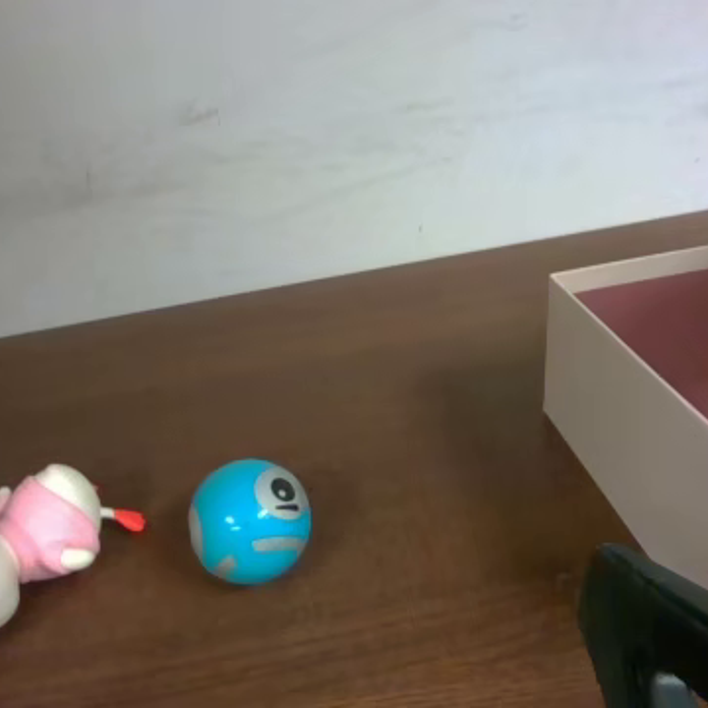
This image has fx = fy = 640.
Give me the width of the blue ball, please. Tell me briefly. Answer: About 0.056 metres across.
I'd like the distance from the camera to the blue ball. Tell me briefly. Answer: 0.288 metres, roughly.
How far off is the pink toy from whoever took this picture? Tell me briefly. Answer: It's roughly 0.320 metres from the lens.
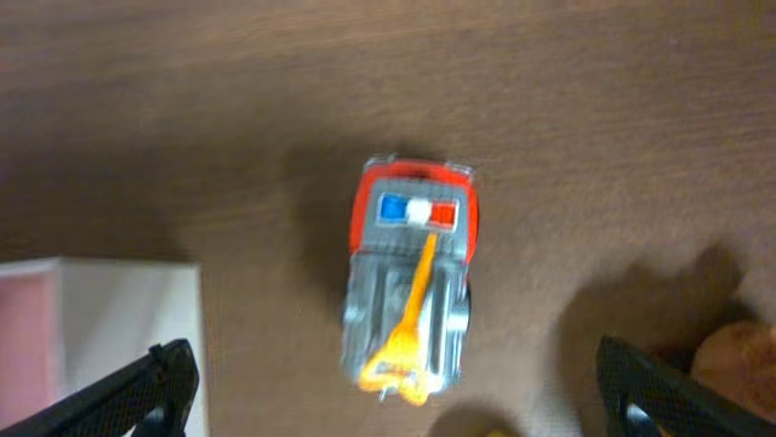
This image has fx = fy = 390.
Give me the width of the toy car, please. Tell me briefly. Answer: About 0.048 metres across.
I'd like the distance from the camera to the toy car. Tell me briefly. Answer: 0.154 metres, roughly.
